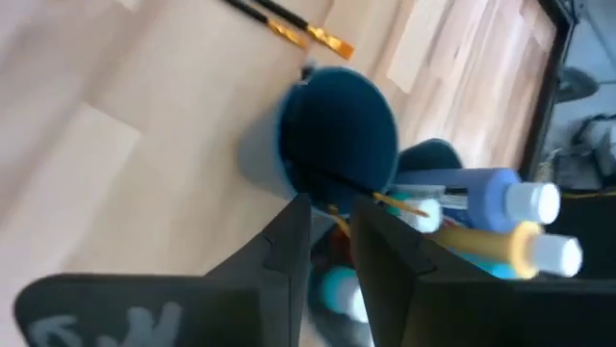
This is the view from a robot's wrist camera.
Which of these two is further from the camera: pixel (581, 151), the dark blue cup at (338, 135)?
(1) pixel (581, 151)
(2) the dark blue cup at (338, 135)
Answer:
1
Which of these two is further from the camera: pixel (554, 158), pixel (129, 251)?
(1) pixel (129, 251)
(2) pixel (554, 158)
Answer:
2
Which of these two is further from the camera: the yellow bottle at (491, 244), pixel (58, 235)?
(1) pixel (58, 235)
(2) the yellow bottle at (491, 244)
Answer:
2
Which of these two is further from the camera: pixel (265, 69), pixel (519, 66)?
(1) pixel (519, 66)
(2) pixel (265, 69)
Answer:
1
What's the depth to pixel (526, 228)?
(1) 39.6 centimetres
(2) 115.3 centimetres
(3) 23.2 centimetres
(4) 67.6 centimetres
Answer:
3
